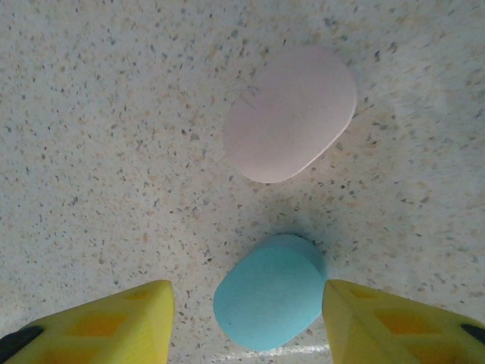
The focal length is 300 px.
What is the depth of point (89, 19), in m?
0.171
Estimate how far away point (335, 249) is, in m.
0.143
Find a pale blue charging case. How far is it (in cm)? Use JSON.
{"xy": [268, 299], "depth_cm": 12.9}
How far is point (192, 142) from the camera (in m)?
0.161
